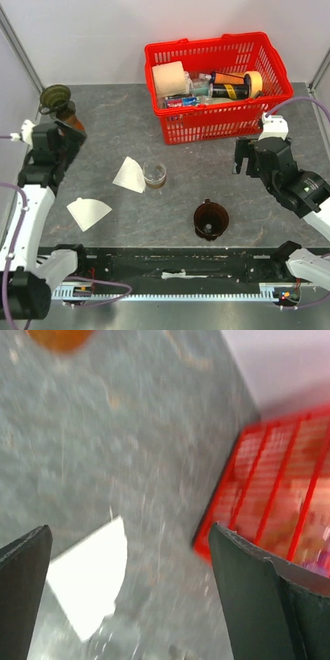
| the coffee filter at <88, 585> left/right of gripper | Left. |
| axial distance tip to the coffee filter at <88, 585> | 2.7 in. |
